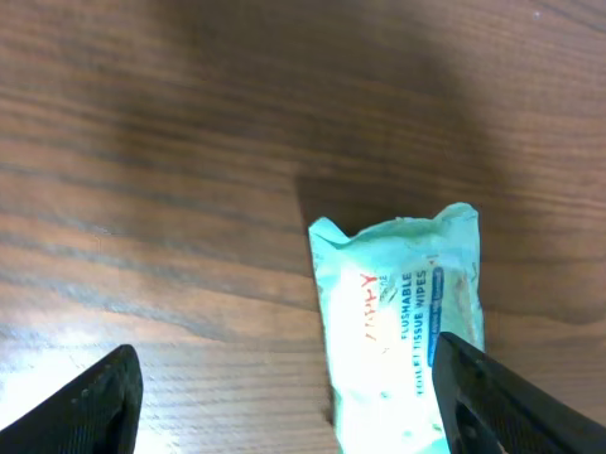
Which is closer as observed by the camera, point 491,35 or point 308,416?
point 308,416

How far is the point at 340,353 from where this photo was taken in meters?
0.166

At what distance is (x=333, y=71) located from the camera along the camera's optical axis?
7.67 inches

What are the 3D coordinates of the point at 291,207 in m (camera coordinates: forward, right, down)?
(0.188, -0.006, -0.009)

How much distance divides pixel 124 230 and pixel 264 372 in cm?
8.8

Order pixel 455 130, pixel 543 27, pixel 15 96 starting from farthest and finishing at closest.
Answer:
pixel 543 27, pixel 455 130, pixel 15 96

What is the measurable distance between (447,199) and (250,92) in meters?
0.116

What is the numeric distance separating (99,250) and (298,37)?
0.421 feet

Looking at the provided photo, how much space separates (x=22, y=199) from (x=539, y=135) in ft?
0.872

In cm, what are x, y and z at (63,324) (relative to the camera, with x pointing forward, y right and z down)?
(15.4, -9.3, 3.8)

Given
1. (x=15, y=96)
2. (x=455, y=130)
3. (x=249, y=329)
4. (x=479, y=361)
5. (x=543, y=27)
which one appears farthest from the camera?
(x=543, y=27)

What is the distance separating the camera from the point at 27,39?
0.146 metres

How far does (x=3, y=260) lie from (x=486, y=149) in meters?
0.236

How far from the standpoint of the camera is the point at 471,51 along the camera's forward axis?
22.5 cm

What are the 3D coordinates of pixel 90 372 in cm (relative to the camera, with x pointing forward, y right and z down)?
(7.8, -4.2, 2.9)

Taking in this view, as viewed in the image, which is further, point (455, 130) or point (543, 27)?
point (543, 27)

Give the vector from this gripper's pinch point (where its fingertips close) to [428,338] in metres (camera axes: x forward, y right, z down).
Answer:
(0.063, 0.054, 0.008)

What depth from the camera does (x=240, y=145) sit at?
0.179m

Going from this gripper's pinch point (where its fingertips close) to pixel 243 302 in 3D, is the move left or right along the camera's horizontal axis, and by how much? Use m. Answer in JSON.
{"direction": "left", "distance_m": 0.020}

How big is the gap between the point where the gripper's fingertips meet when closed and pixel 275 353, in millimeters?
96

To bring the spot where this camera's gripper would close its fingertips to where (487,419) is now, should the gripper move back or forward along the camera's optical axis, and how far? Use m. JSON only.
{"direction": "back", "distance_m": 0.018}

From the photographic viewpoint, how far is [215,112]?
0.174m

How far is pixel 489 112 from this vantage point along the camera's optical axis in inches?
9.07

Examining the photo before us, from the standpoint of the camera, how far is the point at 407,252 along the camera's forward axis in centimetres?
15.6

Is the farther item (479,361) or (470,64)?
(470,64)

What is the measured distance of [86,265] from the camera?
0.156 metres

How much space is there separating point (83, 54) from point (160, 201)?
0.210ft
